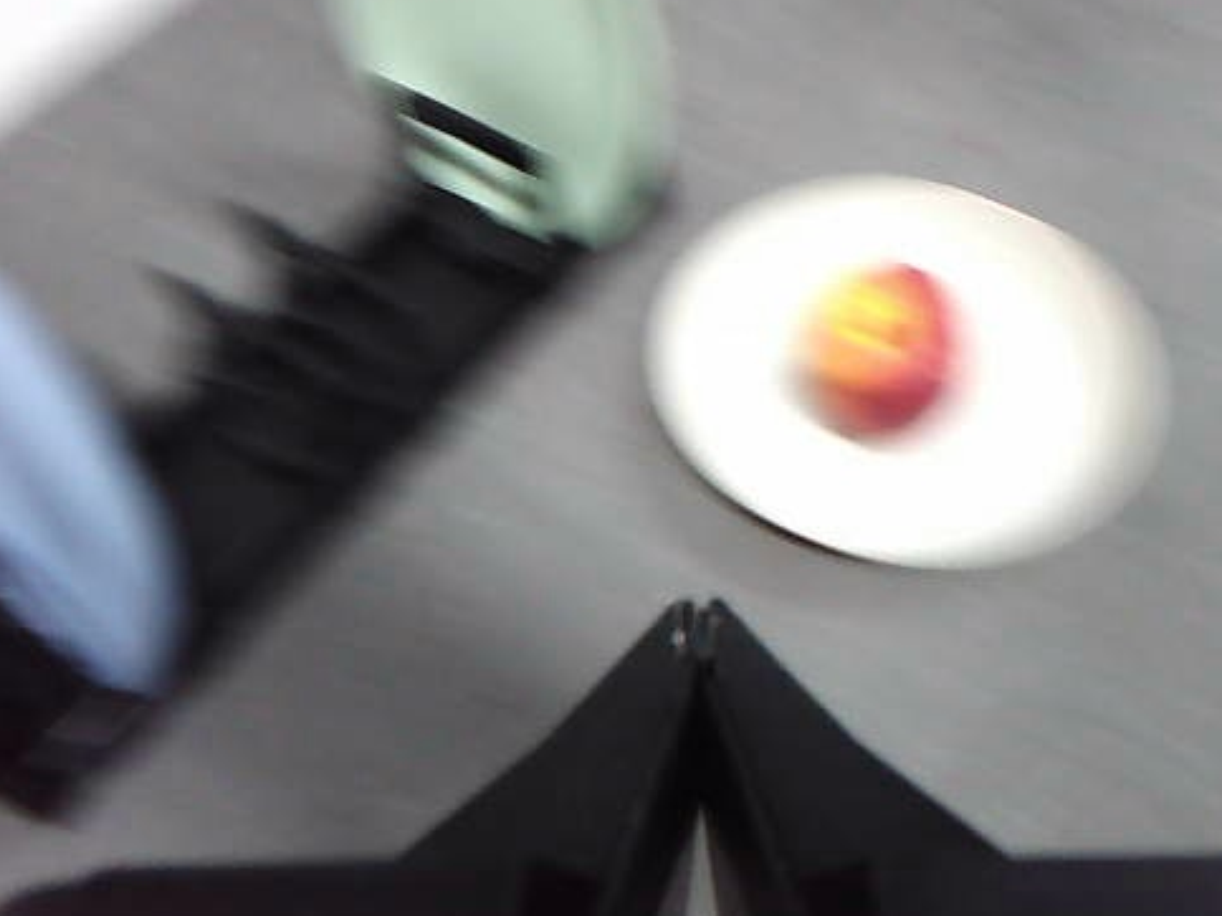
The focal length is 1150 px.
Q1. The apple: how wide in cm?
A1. about 6.4 cm

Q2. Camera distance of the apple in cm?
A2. about 46.0 cm

